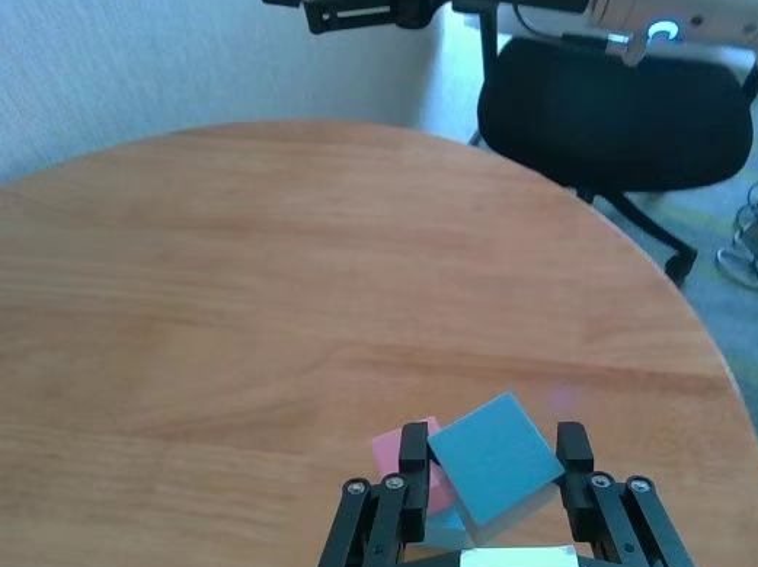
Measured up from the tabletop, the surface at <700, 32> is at 166mm.
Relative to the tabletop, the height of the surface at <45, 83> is 36mm.
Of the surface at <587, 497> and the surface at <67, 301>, the surface at <587, 497> is higher.
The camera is 285mm above the tabletop.
